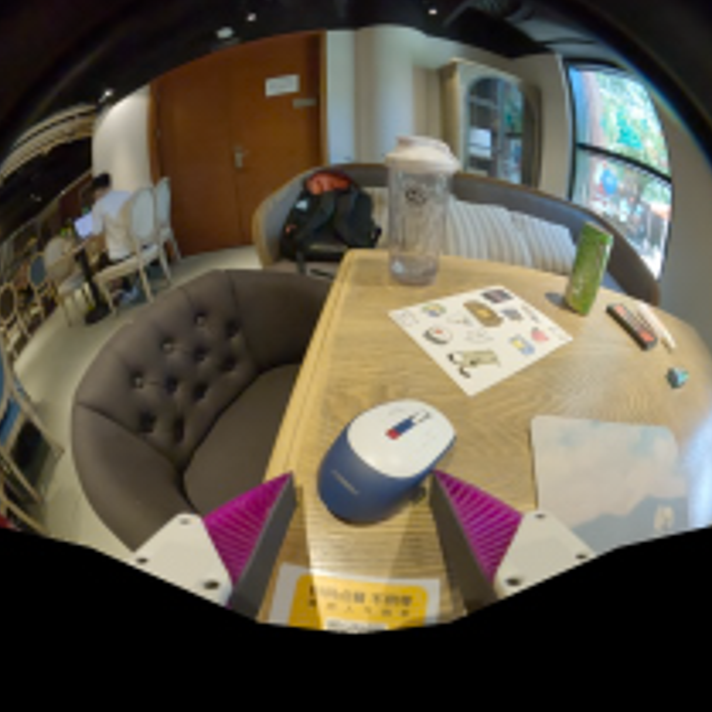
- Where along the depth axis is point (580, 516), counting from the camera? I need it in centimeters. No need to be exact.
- 15 cm.
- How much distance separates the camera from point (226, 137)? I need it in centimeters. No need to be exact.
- 215 cm.
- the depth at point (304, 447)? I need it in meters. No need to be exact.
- 0.23 m.
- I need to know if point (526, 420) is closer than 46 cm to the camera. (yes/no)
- Yes.
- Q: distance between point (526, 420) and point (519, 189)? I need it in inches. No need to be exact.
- 59 in.
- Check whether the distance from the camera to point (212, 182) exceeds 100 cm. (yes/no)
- Yes.
